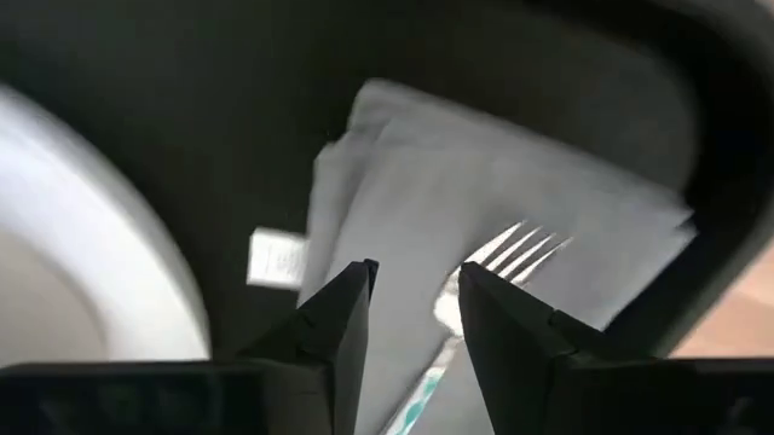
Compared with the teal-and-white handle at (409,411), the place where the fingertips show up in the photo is higher.
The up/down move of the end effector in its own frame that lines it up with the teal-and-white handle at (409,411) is 11.1 cm down.
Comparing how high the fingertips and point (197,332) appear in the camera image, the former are higher.
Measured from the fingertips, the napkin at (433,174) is 4.8 cm away.
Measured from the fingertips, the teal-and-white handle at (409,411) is 12.7 cm away.
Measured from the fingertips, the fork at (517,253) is 6.2 cm away.
